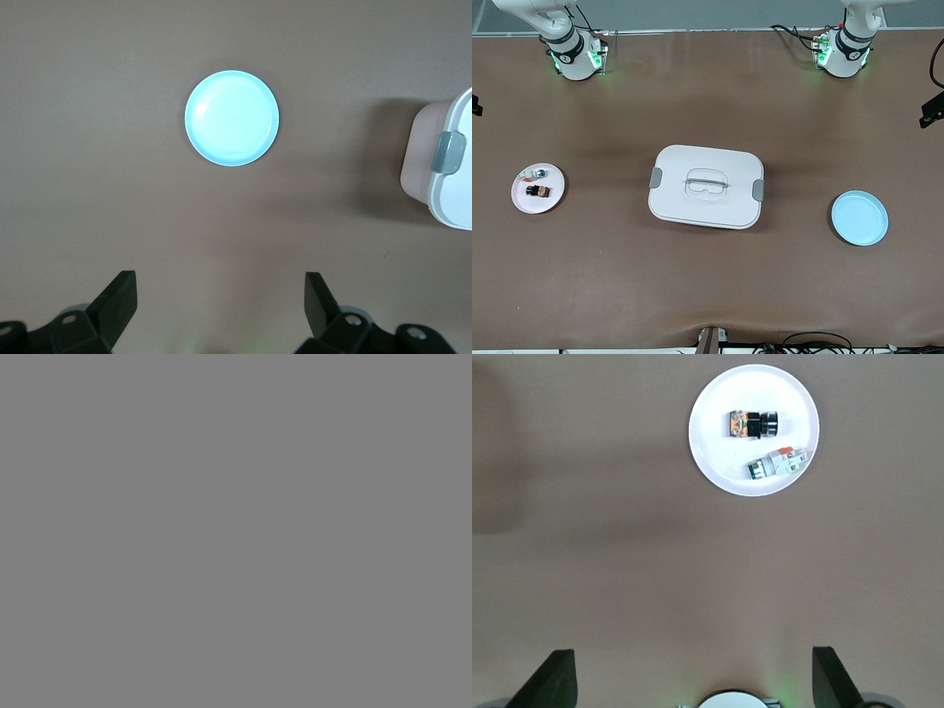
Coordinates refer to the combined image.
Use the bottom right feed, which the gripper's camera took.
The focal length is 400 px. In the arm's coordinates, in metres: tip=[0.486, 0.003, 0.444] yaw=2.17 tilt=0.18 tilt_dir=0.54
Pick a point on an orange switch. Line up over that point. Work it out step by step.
Orange switch: at (752, 425)
Spot straight below the gripper: (712, 463)
Offset right in the picture ≈ 0.056 m
Offset up in the picture ≈ 0.057 m
Picture right, in the arm's axes = (cos(yaw), sin(yaw)) = (cos(2.17), sin(2.17)) = (-0.564, 0.826)
Picture up, in the arm's axes = (-sin(yaw), cos(yaw)) = (-0.826, -0.564)
Move = offset right × picture right + offset up × picture up = 0.056 × (-0.564, 0.826) + 0.057 × (-0.826, -0.564) = (-0.079, 0.014) m
Goal = tip + move = (0.486, 0.003) + (-0.079, 0.014) = (0.407, 0.017) m
Length of the move = √((-0.079)² + 0.014²) = 0.080 m
Lined up before moving (within 0.02 m)? 0.080 ≥ 0.02, so no
